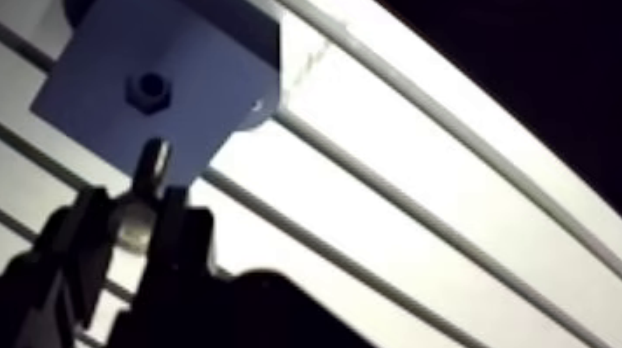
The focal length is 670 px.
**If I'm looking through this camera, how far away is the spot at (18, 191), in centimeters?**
Approximately 35.3 cm

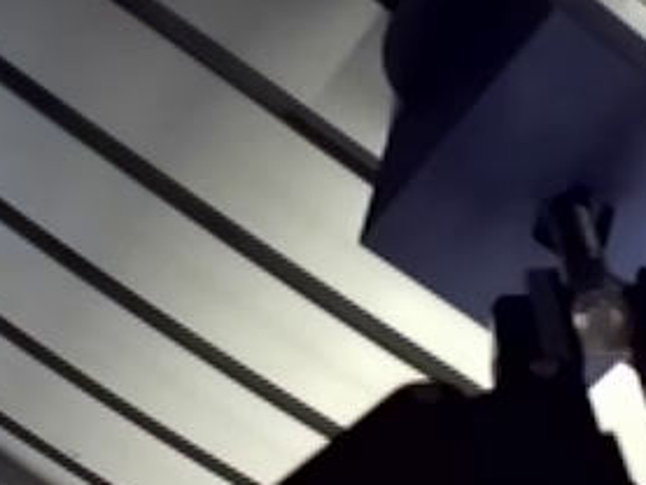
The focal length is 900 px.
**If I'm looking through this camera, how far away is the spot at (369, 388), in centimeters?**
Approximately 32.9 cm

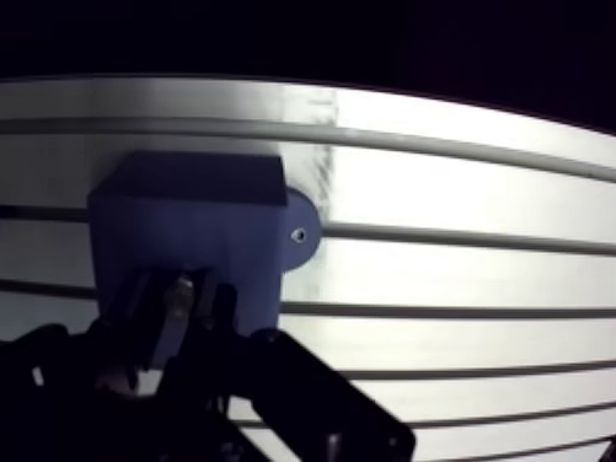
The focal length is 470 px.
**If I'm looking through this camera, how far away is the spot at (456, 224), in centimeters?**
Approximately 25.2 cm

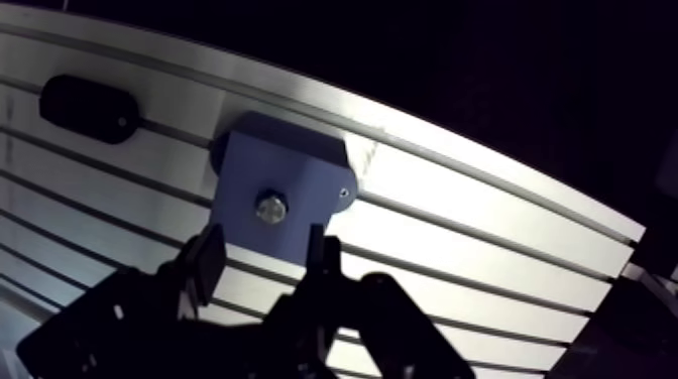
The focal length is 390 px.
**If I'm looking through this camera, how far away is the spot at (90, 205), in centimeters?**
Approximately 31.1 cm

